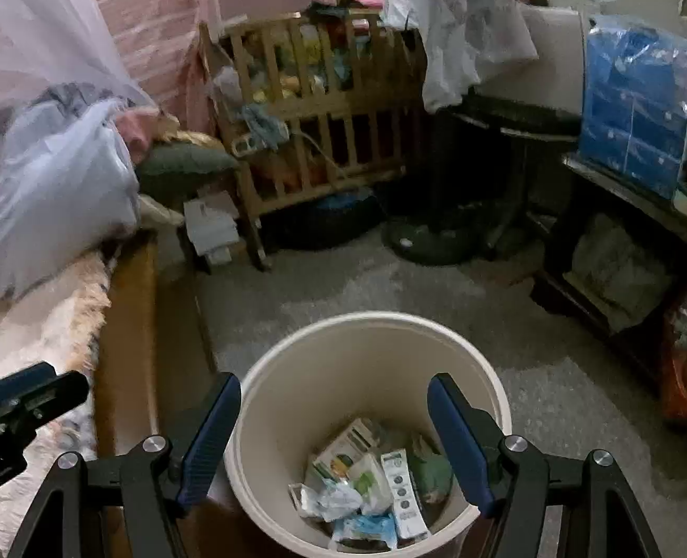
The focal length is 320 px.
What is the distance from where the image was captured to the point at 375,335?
1.190 ft

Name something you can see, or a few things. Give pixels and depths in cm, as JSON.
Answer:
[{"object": "cream round bin", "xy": [368, 338], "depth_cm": 36.5}, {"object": "wooden crib", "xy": [321, 117], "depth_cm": 91.9}]

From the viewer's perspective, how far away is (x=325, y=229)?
1.103 m

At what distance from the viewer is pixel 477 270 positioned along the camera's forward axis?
97.9cm

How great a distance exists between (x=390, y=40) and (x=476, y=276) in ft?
2.740

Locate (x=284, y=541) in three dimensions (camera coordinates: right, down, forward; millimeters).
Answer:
(-41, 196, 179)

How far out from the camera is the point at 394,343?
36.5 cm

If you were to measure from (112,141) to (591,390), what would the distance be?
3.461 feet

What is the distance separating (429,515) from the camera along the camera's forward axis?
0.320 m

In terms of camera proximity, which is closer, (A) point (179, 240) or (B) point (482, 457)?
(B) point (482, 457)

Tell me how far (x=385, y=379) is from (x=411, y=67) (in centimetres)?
103.5

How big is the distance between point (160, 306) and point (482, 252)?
3.203ft

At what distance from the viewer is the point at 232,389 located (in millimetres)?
99

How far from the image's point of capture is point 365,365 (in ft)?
1.272

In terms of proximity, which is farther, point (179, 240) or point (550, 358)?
point (179, 240)

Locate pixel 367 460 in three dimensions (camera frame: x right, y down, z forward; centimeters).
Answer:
(3.3, 23.1, 36.7)

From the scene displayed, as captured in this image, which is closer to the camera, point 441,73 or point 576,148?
point 576,148

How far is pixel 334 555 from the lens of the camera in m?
0.170
